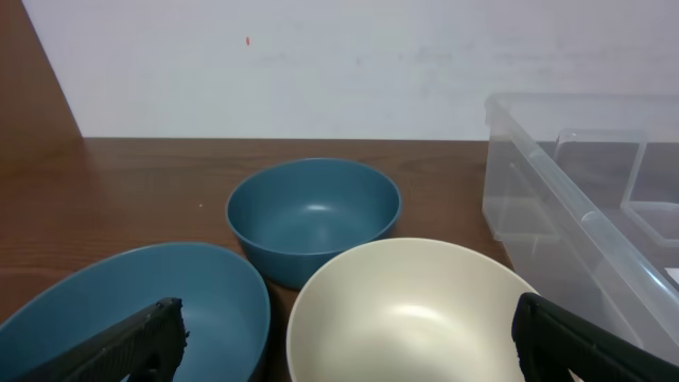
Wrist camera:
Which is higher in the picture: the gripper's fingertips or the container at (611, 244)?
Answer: the container at (611, 244)
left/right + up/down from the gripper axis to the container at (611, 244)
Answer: right 0.132 m and down 0.024 m
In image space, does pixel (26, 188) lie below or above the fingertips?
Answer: above
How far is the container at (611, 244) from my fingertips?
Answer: 0.151 m
